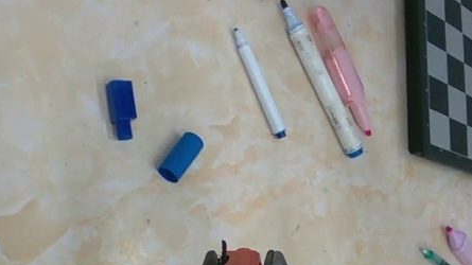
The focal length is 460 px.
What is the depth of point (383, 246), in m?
0.41
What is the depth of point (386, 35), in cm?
45.0
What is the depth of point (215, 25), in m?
0.32
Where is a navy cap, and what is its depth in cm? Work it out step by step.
Location: (122, 108)
Opposite edges: (118, 80), (126, 139)
Size in pixels = √((126 − 118)² + (139 − 80)²) = 60 px
Actual size ≈ 3.3 cm
Depth = focal length × actual size / size in pixels = 460 × 3.3 / 60 = 25.3 cm
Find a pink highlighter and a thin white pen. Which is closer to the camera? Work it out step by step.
Pink highlighter: at (343, 67), depth ≈ 38.3 cm
Thin white pen: at (260, 84), depth ≈ 33.3 cm
Compare the depths: 33.3 < 38.3
Answer: thin white pen
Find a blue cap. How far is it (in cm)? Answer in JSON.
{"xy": [181, 157], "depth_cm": 27.9}
